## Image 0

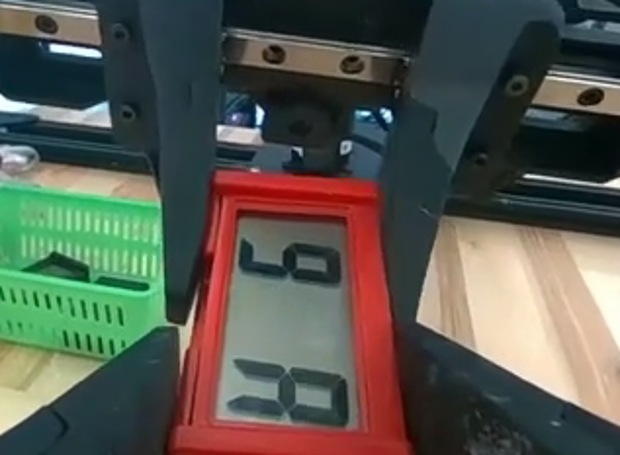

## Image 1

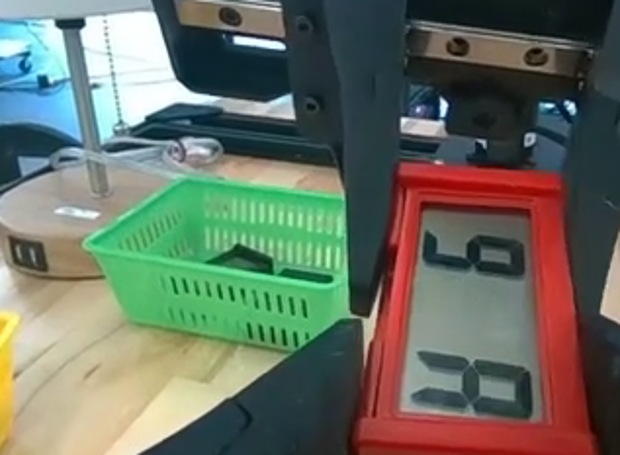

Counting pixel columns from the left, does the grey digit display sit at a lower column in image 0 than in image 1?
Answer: Yes
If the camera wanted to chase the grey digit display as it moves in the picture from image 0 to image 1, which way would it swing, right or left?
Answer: Right
